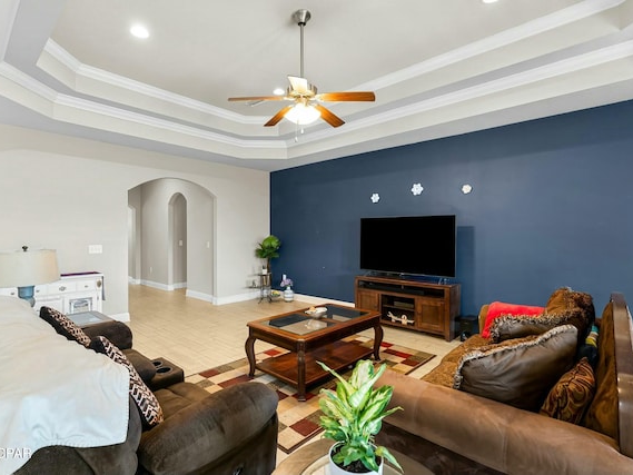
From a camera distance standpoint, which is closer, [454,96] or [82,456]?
[82,456]

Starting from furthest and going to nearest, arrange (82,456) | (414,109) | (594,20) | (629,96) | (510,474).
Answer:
(414,109), (629,96), (594,20), (510,474), (82,456)

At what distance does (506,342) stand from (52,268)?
10.4ft

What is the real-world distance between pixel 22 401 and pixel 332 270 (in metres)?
5.43

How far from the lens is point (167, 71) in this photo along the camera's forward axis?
12.7 feet

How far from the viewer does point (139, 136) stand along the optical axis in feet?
15.2

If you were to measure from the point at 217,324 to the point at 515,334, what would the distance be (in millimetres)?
4170

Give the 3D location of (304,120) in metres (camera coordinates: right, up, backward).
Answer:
(-0.12, 1.11, -3.23)

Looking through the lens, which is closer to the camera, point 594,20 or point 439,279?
point 594,20

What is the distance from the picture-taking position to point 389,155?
17.8 feet

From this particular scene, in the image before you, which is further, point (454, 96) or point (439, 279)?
point (439, 279)

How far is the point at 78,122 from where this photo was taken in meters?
4.10

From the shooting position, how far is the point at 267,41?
330cm

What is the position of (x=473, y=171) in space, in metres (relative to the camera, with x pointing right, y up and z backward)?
(2.08, 0.87, -4.59)

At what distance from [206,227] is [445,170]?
4639 mm

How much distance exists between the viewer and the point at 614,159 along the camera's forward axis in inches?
144

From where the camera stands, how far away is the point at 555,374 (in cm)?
148

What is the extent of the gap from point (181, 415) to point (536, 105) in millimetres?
4229

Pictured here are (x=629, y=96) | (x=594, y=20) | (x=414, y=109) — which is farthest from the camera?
(x=414, y=109)

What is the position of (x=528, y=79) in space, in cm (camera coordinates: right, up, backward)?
(218, 162, -357)

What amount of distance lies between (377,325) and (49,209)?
4.48 m

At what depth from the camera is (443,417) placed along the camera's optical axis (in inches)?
54.9

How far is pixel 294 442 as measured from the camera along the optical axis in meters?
2.22
